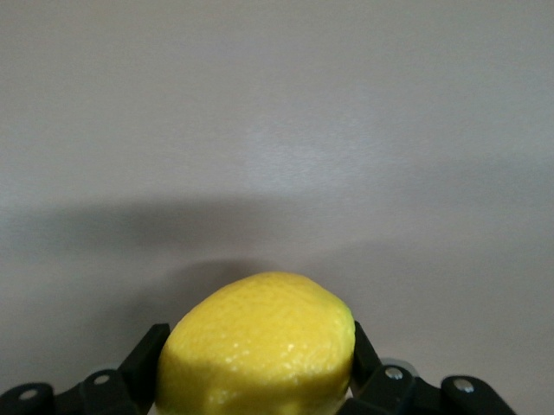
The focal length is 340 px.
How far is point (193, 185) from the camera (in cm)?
19.5
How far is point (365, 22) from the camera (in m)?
0.198
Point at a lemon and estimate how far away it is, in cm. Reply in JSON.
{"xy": [264, 347], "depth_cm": 11.4}
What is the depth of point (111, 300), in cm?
19.4
